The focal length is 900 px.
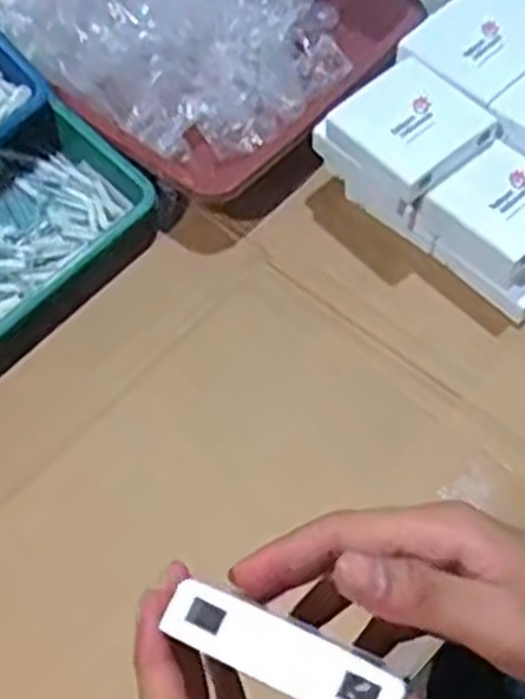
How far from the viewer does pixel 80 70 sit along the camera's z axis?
0.704 m

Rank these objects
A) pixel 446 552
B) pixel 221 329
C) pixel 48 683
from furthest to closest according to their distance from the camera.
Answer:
pixel 221 329
pixel 48 683
pixel 446 552

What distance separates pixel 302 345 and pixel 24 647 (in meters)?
0.279

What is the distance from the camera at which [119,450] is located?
0.616m

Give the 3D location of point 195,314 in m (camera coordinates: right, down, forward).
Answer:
(-0.048, -0.025, 0.649)

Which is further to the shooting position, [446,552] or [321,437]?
[321,437]

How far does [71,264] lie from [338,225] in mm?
203

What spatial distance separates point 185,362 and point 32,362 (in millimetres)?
107

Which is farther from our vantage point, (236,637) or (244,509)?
(244,509)

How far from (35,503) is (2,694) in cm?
12.6

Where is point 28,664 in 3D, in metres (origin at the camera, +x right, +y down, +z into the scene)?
(-0.152, 0.205, 0.570)

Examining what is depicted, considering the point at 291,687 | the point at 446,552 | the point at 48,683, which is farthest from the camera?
the point at 48,683

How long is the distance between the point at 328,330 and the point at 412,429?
9.5 cm

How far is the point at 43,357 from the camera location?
626 millimetres

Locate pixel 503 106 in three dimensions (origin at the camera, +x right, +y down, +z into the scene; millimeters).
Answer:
(166, -167, 642)

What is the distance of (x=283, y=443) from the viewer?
615mm

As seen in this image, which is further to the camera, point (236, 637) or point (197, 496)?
point (197, 496)

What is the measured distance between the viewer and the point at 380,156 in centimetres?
62.2

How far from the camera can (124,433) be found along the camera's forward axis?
61.9cm

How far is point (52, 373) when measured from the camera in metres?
0.623

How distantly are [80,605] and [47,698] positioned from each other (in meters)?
0.062

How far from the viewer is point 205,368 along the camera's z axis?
0.631 meters

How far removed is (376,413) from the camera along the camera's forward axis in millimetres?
619
